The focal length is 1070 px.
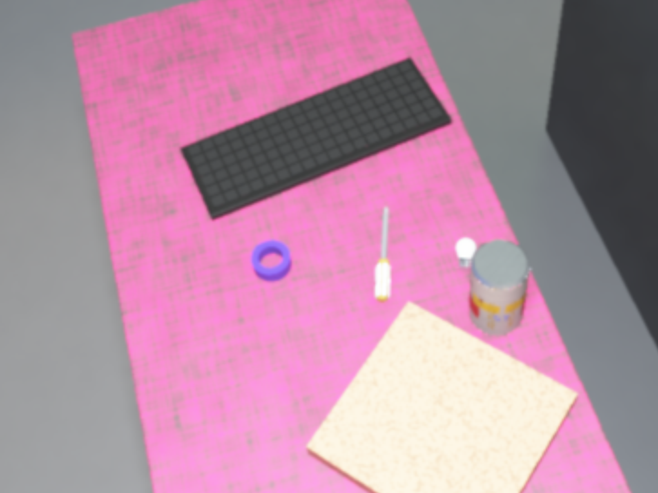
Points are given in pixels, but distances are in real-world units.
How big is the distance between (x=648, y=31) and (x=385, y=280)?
0.60 m

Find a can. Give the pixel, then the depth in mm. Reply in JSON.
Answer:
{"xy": [497, 287], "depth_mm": 1207}

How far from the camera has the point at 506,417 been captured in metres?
1.23

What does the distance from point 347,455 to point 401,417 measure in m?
0.08

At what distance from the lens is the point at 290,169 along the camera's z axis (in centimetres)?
144.2

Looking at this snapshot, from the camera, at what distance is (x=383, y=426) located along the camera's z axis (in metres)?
1.23

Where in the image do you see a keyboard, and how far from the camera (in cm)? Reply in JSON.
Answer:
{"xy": [314, 136], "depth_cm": 146.8}

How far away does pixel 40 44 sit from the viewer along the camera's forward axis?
2476mm

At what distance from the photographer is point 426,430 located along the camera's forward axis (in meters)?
1.23

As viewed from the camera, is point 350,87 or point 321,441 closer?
point 321,441

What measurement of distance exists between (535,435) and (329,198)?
419mm

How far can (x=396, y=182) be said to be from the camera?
1.44 meters

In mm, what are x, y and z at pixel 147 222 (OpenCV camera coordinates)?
(-245, -33, 1437)

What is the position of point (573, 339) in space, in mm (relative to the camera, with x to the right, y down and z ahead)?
(442, 168, 1973)

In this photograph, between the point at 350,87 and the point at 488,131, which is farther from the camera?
the point at 488,131

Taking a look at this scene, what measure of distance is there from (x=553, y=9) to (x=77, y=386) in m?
1.32

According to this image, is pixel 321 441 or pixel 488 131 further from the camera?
pixel 488 131

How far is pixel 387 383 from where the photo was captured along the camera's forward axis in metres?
1.26

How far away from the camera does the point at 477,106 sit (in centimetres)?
227.2

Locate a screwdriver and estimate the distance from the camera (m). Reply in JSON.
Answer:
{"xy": [383, 261], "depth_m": 1.356}
